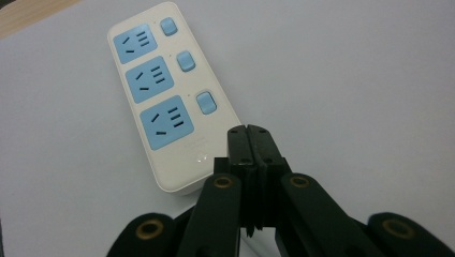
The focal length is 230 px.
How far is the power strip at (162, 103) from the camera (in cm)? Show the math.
Actual size ≈ 6.9 cm
Edge pixels: (134, 117), (216, 78)
Size in pixels = √((216 − 134)² + (117 − 78)²) = 91 px
Distance from the camera = focal length × actual size / size in pixels = 230 × 6.9 / 91 = 17.4 cm
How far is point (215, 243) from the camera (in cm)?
5.0
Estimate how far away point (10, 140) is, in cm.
22.0
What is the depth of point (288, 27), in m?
0.224
